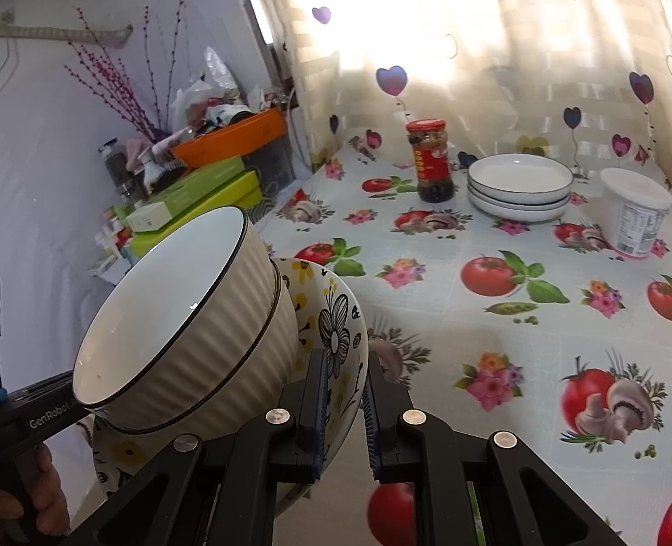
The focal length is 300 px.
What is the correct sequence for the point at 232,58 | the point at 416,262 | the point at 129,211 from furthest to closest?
the point at 129,211, the point at 232,58, the point at 416,262

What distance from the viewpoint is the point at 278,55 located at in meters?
0.617

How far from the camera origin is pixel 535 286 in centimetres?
27.3

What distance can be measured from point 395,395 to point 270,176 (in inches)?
28.39

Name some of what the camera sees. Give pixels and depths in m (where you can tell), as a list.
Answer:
- white tub (633, 213)
- red-lidded jar (432, 162): 0.435 m
- tomato-print cloth (558, 315): 0.234 m

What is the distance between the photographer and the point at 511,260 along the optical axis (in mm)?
313

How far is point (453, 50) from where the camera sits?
0.401m

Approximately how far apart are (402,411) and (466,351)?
0.196 meters

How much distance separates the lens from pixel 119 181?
32.71 inches

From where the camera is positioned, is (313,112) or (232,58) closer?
(313,112)

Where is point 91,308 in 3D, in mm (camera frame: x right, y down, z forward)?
(-908, 126, 829)

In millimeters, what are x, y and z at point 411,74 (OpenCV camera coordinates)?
(141, -380, 465)

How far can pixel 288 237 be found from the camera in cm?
51.0

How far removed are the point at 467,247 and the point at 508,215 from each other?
0.272 ft

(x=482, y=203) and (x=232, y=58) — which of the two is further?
(x=232, y=58)

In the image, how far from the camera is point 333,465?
196mm

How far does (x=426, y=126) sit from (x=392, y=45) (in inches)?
8.79

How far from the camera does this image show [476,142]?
1.685ft
